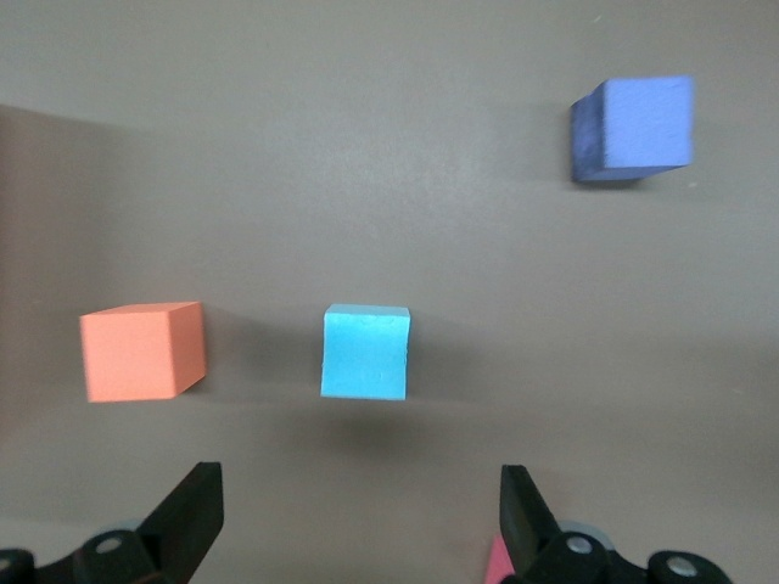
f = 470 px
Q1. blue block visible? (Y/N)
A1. Y

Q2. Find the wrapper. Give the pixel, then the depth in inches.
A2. I don't see the wrapper anywhere in the frame.

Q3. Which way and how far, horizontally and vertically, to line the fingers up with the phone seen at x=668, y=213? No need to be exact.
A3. I can't see the phone here.

